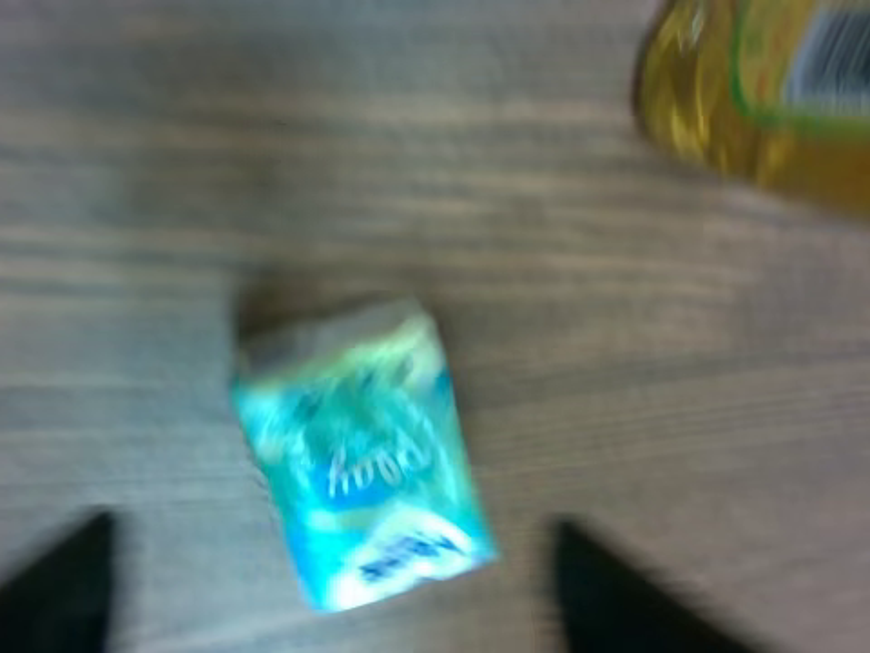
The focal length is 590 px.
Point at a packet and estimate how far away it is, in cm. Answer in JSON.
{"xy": [345, 405], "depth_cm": 13.9}
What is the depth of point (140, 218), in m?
0.141
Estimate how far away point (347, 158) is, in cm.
14.3
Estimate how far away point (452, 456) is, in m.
0.150
